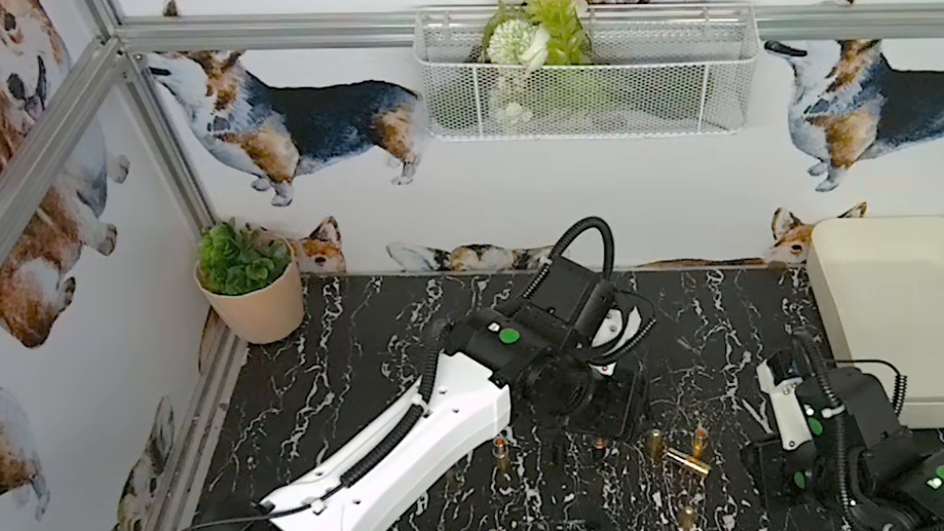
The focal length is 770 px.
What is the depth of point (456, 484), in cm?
100.0
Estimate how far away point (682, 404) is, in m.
1.08
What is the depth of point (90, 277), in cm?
86.6
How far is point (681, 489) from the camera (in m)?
0.99
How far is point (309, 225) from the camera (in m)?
1.20
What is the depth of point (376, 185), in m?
1.14
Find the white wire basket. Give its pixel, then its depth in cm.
(510, 69), 85.9 cm
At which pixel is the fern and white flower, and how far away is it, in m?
(536, 40), 0.829 m
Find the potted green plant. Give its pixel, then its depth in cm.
(251, 274), 105.1 cm
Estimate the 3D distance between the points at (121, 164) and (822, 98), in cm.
92.5
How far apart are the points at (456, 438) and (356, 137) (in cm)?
68.3
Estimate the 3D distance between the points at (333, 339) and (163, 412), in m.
0.25
